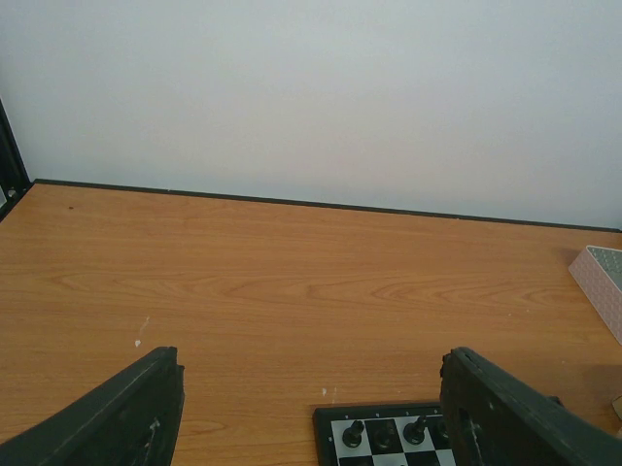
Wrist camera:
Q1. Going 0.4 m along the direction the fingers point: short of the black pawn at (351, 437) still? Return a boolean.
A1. false

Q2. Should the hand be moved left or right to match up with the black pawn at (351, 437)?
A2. right

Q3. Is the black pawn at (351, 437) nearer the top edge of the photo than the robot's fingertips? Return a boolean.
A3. false

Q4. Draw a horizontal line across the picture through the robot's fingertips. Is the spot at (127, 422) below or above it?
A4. below

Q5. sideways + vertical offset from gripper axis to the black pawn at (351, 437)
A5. right 0.037 m; down 0.244 m

